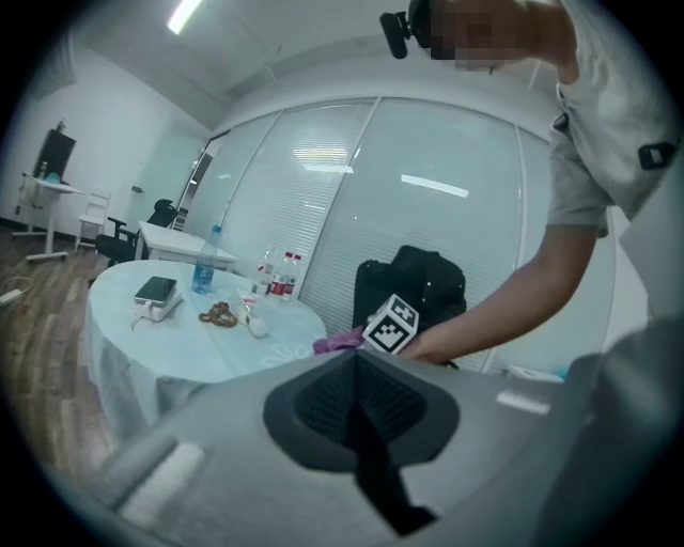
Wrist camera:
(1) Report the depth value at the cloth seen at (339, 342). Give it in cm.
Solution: Approx. 33.1 centimeters.
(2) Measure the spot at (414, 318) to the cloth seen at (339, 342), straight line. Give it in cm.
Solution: Approx. 16.4 centimeters.
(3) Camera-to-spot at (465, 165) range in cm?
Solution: Approx. 75.0 centimeters.
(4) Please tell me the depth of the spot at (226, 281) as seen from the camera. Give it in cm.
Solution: Approx. 65.1 centimeters.
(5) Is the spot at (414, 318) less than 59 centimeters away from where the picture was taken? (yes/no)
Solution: Yes.
